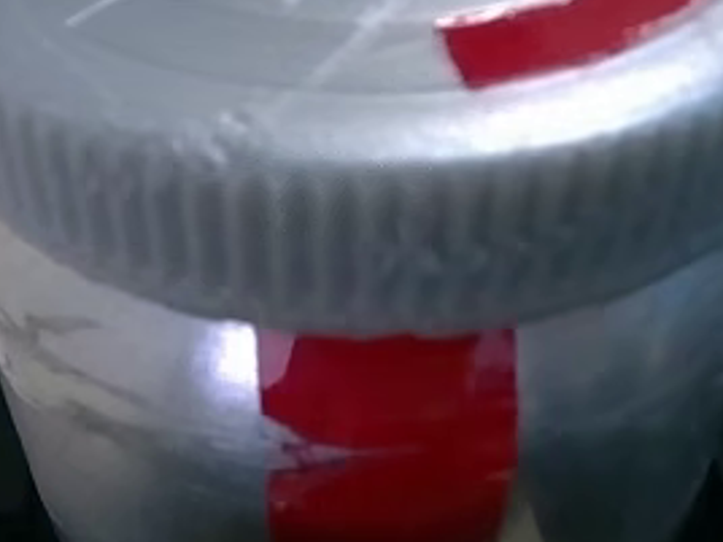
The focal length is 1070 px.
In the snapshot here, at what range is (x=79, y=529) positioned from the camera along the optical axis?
0.08 meters

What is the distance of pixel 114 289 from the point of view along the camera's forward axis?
0.06 metres

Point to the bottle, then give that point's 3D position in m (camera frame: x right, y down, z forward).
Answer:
[387,470], at (0.001, 0.012, 0.064)

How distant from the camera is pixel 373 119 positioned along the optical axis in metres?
0.05

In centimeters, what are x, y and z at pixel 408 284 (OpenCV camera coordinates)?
(0.2, 0.1, 5.4)

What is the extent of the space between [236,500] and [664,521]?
3.4 centimetres

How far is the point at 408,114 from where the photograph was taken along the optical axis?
0.167 ft

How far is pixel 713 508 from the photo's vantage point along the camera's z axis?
0.09 m

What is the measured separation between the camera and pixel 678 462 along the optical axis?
0.253ft

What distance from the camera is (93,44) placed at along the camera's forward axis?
0.178 feet

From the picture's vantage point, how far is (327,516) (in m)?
0.07

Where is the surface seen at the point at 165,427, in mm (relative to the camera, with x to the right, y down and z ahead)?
(-12, 10, 65)
